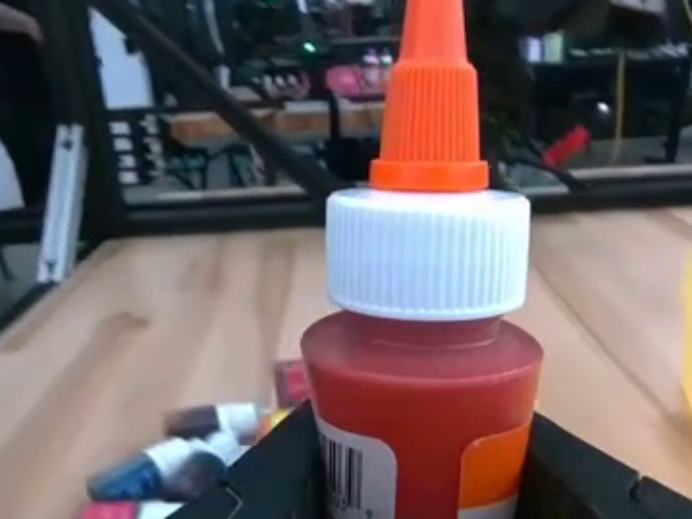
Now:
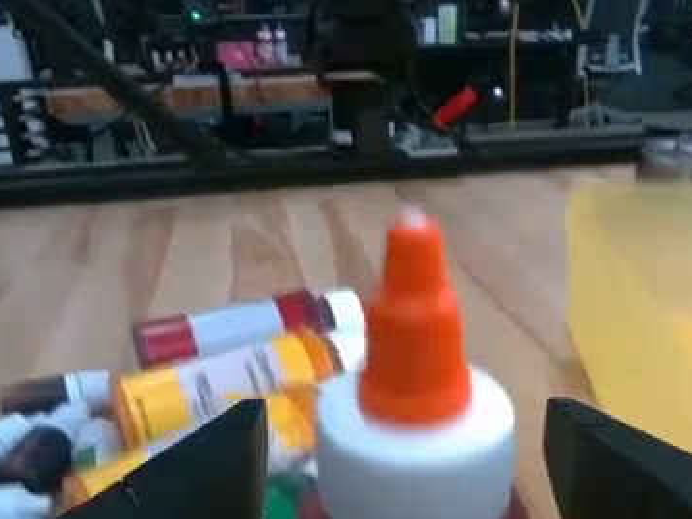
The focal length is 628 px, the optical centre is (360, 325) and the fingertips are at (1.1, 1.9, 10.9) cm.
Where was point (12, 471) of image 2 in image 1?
[181, 491]
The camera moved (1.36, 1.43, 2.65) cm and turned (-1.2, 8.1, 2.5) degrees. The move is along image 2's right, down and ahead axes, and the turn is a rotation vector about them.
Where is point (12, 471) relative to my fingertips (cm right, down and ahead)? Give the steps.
In image 1: (181, 491)
Lens distortion: small
Without the rotation = (181, 491) rotated by (1.2, -8.1, -2.5) degrees = (89, 495)
Parallax in x = 89 - 12 = 77 px
Pixels from centre = 89 - 360 = -271 px
Depth = (focal length * move right - pixels from centre * move ahead) / parallax = (628 * 1.36 - (-271) * 2.65) / 77 = (854.08 - (-718.15)) / 77 = 1572.23 / 77 = 20.4 cm
Right of the camera = (x - centre x) * depth / focal length = (12 - 360) * 20.4 / 628 = -11.3 cm
Down from the camera = (y - centre y) * depth / focal length = (471 - 325) * 20.4 / 628 = 4.7 cm
Offset = (right, down, depth) - fingertips = (-11.3, 4.7, 20.4) - (1.1, 1.9, 10.9) = (-12.4, 2.8, 9.5) cm
Between the fingers? no
